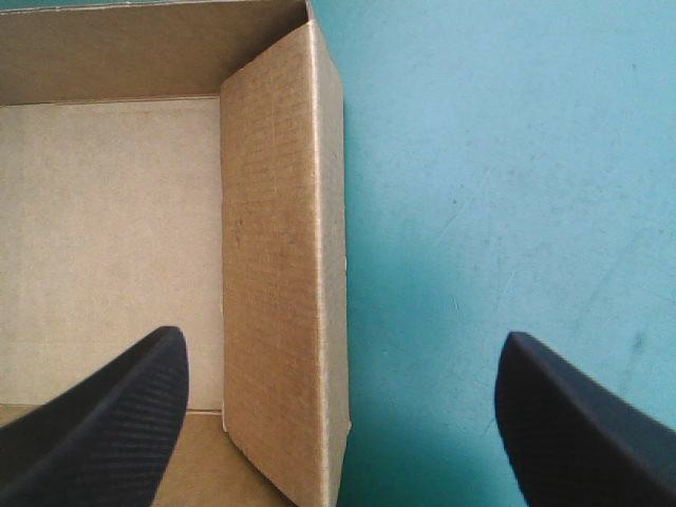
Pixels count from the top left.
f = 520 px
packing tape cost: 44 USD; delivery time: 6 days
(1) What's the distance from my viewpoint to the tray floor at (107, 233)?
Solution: Approximately 30.7 centimeters.
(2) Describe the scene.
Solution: An open, empty-looking cardboard box fills the left side of the view, resting on a blue-green surface with scuffs and scratches. Two dark gripper fingers reach in from the lower corners, the left one over the box and the right one over the bare surface.
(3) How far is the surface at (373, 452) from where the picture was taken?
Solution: Approximately 28.5 centimeters.
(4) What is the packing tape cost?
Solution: 44 USD
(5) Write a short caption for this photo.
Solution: An open cardboard box sits on a scuffed blue-green surface between two dark gripper fingers.
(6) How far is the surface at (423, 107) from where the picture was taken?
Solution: Approximately 29.0 centimeters.
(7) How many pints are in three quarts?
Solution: There are six pints in three quarts.
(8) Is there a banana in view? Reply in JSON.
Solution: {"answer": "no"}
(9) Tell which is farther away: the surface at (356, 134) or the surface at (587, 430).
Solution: The surface at (356, 134).
